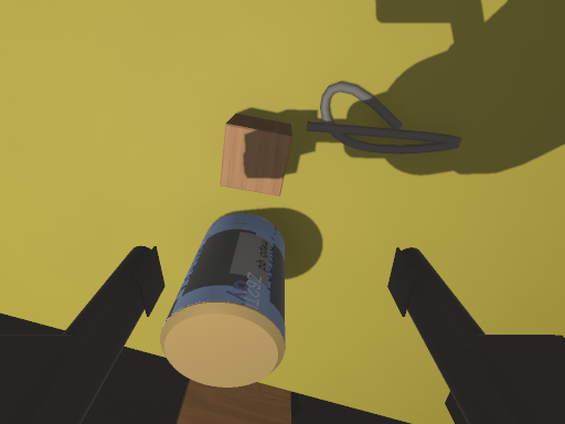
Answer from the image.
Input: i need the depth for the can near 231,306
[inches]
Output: 5.9
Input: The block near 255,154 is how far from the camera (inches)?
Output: 7.0
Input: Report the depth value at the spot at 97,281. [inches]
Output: 11.1
